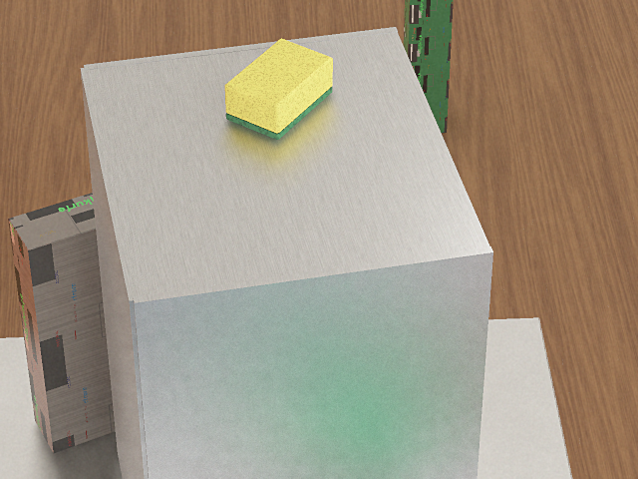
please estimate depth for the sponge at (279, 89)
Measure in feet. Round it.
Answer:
roughly 5 feet
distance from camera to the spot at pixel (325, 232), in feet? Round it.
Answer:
roughly 5 feet
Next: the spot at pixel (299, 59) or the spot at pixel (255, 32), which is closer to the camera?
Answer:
the spot at pixel (299, 59)
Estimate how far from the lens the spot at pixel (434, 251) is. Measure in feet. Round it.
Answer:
roughly 5 feet
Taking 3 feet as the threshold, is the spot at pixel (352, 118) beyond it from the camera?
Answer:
yes
